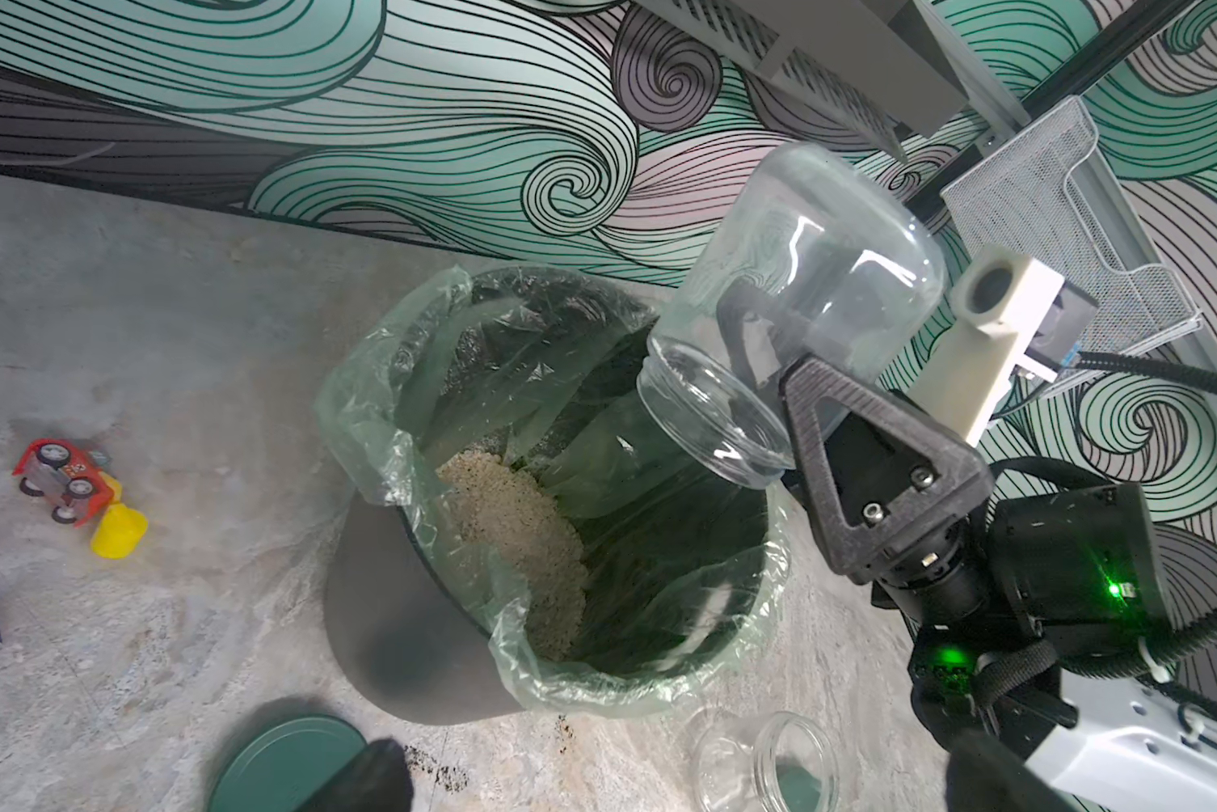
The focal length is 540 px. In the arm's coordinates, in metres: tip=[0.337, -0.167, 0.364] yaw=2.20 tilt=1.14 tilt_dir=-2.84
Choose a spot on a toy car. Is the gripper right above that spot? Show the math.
Toy car: pixel (61, 480)
Where the gripper would land: (358, 802)
Error right in the picture ≈ -0.197 m
Error up in the picture ≈ 0.144 m
Picture right, in the arm's axes = (cos(yaw), sin(yaw)) = (cos(2.20), sin(2.20)) = (-0.589, 0.808)
Picture up, in the arm's axes = (-sin(yaw), cos(yaw)) = (-0.808, -0.589)
Move = error right × picture right + error up × picture up = -0.197 × (-0.589, 0.808) + 0.144 × (-0.808, -0.589) = (0.000, -0.244) m
New position = tip + move = (0.337, -0.167) + (0.000, -0.244) = (0.337, -0.411) m
Distance to move = √(0.000² + (-0.244)²) = 0.244 m
Lined up (within 0.02 m)? 0.244 ≥ 0.02, so no
